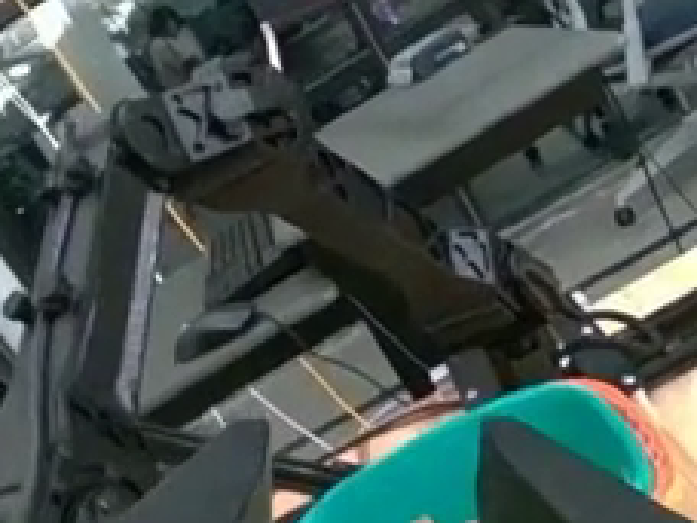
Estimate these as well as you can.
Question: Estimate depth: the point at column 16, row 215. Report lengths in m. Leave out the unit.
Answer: 3.696

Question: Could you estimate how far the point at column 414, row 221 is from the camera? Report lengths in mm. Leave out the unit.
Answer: 638

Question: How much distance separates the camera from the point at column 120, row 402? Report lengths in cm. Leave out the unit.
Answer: 36.5

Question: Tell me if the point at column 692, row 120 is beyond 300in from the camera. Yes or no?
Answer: no

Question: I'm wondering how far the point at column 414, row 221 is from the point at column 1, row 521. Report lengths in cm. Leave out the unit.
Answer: 36.7

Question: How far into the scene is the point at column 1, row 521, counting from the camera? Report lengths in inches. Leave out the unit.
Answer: 12.8

